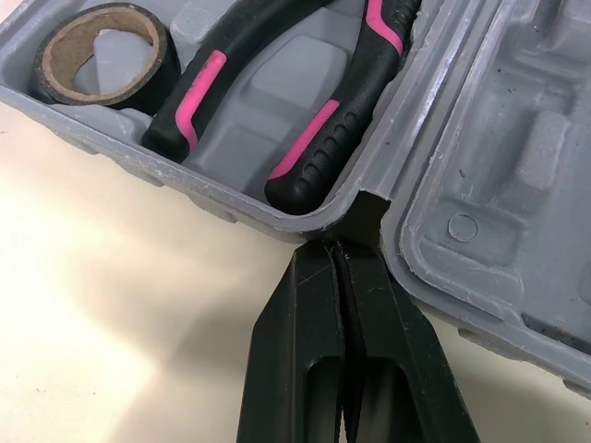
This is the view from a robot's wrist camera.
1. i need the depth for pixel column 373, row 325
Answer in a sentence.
Its depth is about 6.0 centimeters.
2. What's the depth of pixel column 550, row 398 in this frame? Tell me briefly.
Roughly 8.5 centimeters.
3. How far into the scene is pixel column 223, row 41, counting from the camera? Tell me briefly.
10.3 centimeters, roughly.
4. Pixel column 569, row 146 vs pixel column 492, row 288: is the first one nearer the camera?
No.
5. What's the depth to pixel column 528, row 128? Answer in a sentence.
The depth is 10.1 centimeters.
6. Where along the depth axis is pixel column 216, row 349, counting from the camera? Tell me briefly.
Approximately 9.3 centimeters.
